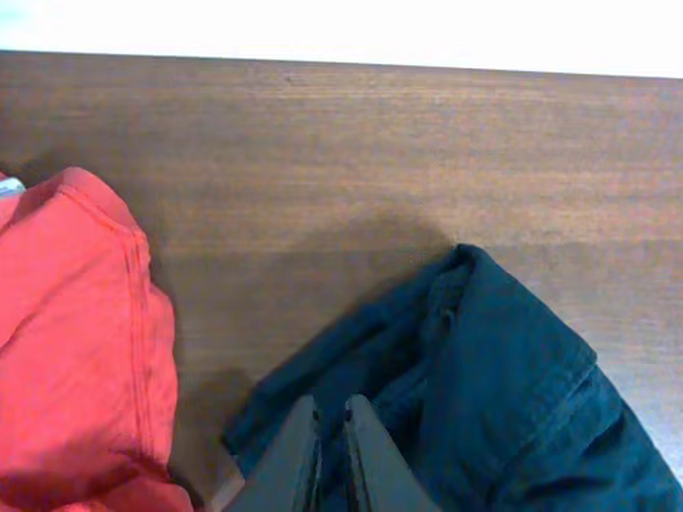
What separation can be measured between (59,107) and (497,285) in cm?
32.3

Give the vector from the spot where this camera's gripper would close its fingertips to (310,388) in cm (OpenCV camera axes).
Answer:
(-1.9, 5.7, 22.1)

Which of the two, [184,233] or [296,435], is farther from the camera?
[184,233]

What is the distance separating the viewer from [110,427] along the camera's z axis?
0.911 ft

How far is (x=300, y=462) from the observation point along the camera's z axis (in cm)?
6.7

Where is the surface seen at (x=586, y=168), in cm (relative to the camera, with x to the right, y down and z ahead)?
(20.8, -7.4, 39.1)

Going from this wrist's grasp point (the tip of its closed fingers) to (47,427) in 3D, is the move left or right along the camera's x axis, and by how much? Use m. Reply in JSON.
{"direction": "left", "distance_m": 0.163}

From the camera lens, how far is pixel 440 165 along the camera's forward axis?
36.7 cm

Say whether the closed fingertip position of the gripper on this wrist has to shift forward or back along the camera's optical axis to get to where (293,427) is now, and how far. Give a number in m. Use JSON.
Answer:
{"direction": "back", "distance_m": 0.017}

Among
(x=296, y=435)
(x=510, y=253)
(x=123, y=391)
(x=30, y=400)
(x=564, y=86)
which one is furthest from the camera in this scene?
(x=564, y=86)

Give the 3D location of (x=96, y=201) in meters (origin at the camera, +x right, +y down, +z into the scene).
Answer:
(-0.156, -0.035, 0.291)

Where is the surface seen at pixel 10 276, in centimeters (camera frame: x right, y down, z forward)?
(-19.0, 1.2, 26.1)

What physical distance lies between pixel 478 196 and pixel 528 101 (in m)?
0.10

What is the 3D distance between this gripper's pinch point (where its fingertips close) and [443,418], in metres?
0.20

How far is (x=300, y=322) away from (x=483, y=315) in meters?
0.13

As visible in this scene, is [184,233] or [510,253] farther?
[510,253]

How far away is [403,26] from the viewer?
1.061ft

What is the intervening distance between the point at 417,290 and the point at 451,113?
150 mm

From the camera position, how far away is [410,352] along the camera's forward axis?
32.3cm

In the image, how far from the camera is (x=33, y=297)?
26.6 cm

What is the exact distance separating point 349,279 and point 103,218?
0.17 meters

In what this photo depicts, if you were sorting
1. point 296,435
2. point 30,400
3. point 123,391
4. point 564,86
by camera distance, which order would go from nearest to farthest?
point 296,435
point 30,400
point 123,391
point 564,86

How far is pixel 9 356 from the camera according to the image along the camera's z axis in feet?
0.83

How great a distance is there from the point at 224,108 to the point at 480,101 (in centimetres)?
20.6

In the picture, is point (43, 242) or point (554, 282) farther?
point (554, 282)

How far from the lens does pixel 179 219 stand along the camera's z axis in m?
0.33

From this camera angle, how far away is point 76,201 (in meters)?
0.28
